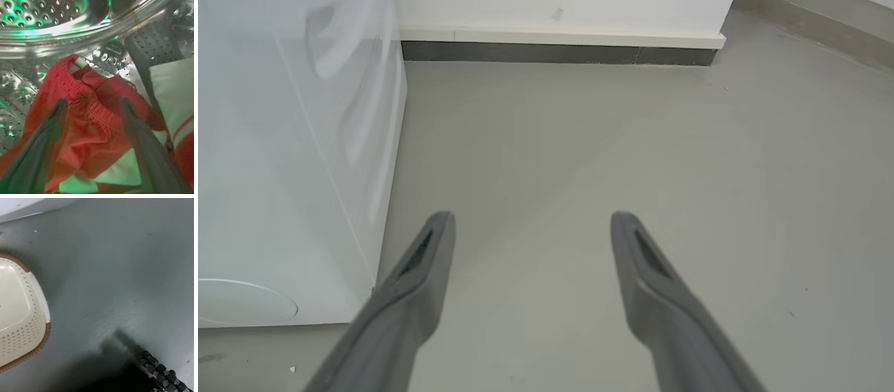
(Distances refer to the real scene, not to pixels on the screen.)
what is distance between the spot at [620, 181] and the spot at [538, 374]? Between the spot at [620, 181] and the spot at [538, 374], the distance is 0.339 m.
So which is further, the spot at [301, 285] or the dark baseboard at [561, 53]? Of the spot at [301, 285] and the dark baseboard at [561, 53], the one with the larger depth is the dark baseboard at [561, 53].
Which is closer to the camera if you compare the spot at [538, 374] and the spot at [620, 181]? Of the spot at [538, 374] and the spot at [620, 181], the lower depth value goes to the spot at [538, 374].
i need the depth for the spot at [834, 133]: The distance between the lens and the spot at [834, 133] is 0.818 m.
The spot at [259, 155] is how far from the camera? The z-distance from the camera to the spot at [259, 155] is 0.235 m.
